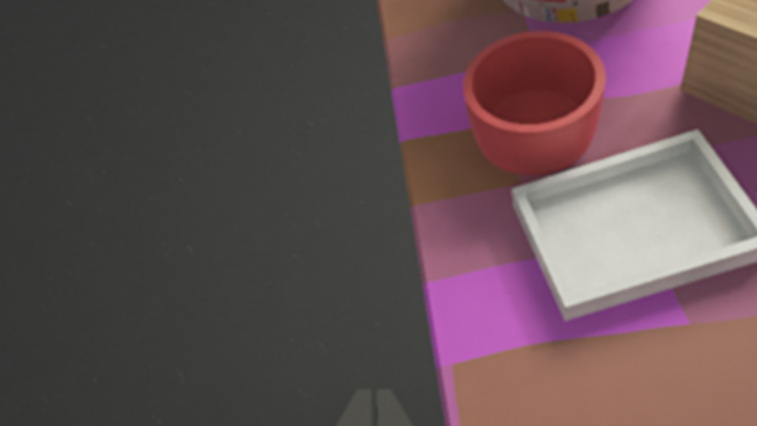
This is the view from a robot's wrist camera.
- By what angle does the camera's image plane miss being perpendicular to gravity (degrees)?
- 36°
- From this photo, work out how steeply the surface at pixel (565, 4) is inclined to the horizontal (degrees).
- 72°
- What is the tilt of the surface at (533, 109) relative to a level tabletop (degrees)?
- 0°
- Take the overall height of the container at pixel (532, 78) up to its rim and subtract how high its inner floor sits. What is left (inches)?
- 1.2 inches
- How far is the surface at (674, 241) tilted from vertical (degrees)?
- 90°
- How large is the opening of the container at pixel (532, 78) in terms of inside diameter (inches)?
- 1.9 inches
